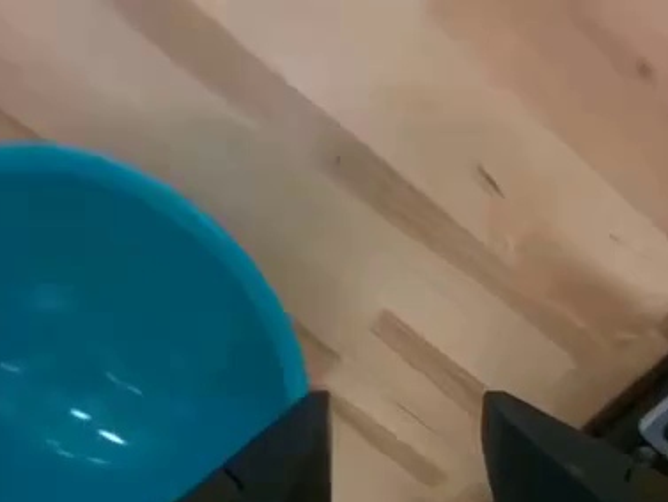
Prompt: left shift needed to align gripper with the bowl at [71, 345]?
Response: yes

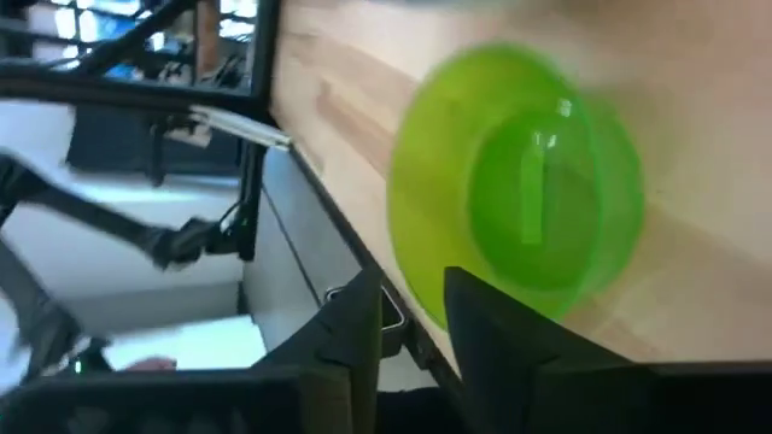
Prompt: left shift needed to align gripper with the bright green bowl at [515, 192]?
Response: no

